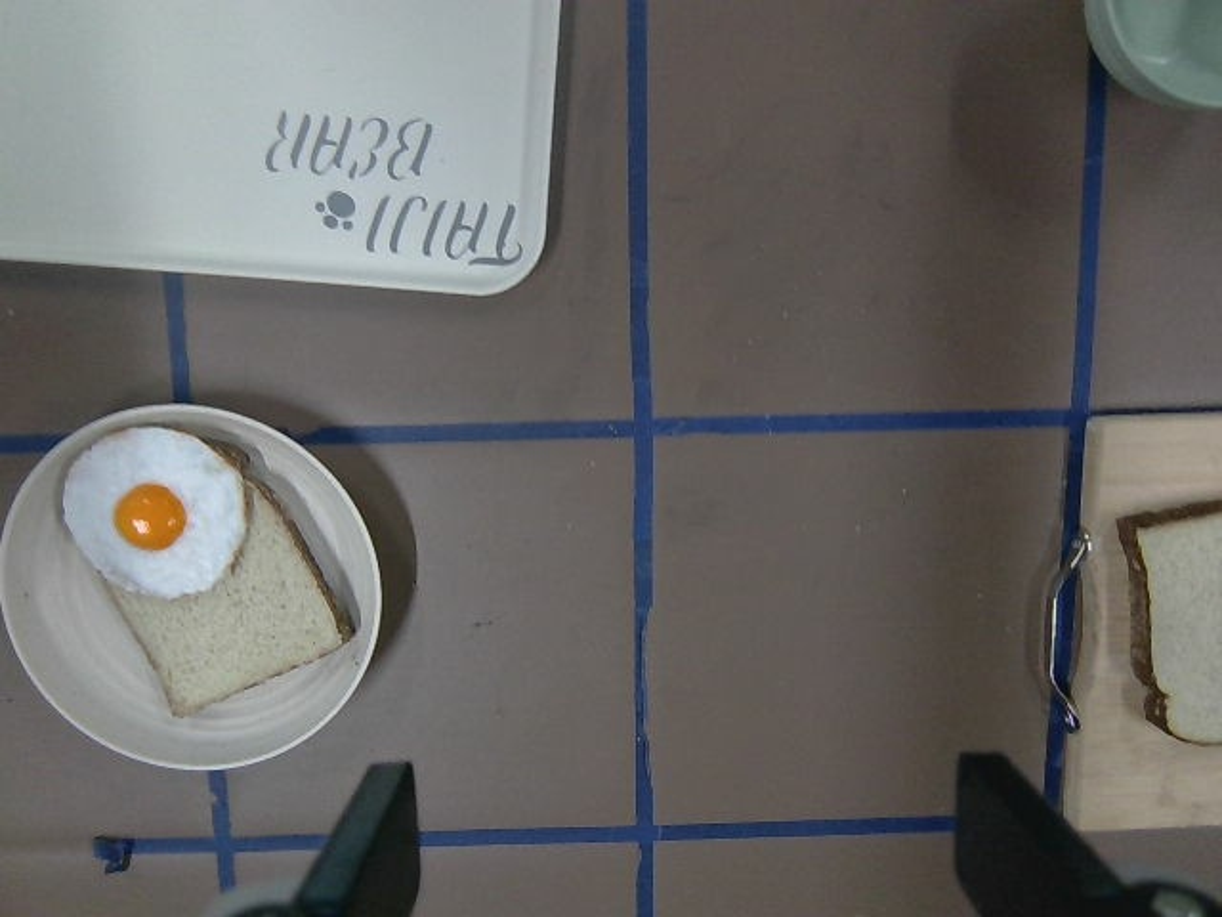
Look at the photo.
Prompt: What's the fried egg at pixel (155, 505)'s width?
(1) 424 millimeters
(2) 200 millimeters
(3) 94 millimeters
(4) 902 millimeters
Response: 3

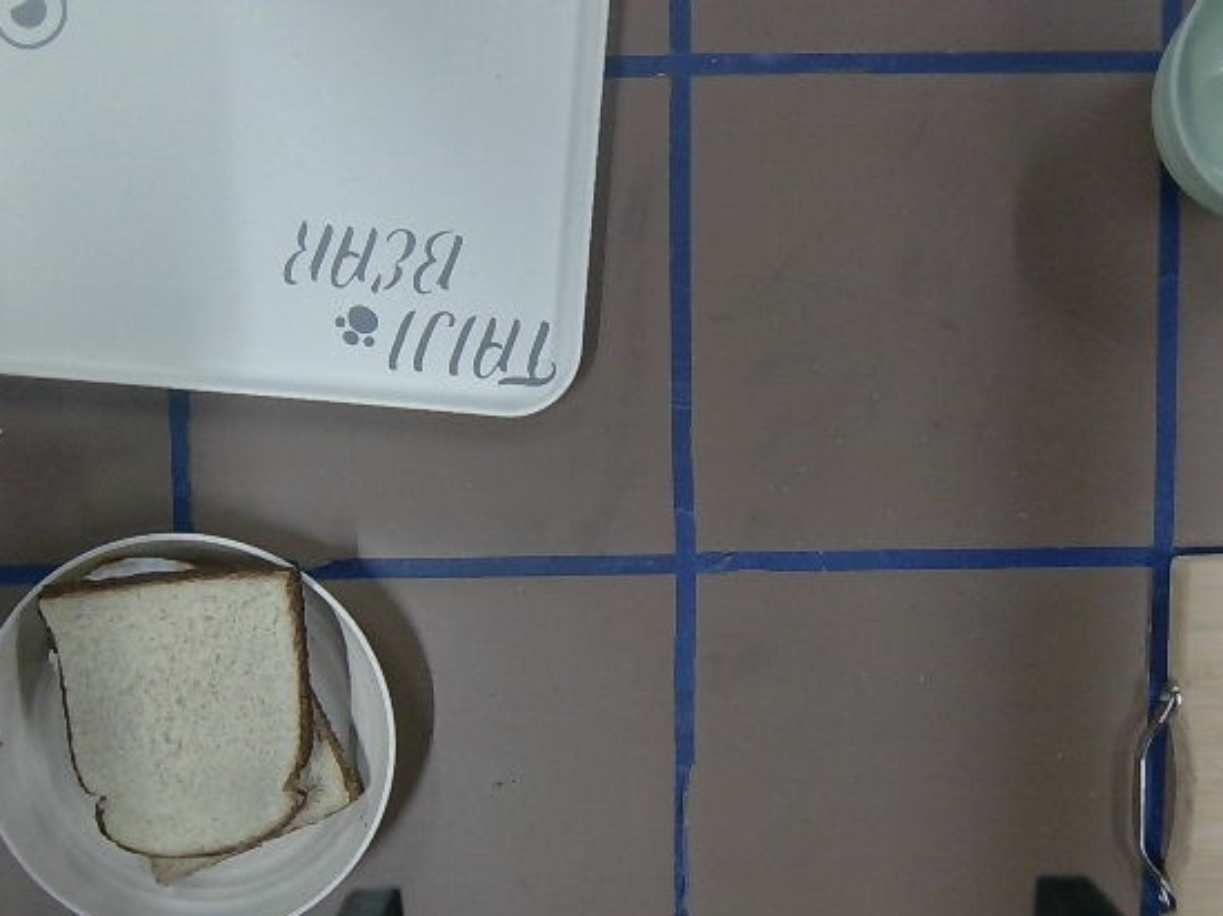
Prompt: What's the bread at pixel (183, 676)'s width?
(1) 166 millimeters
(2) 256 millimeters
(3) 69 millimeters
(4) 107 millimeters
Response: 4

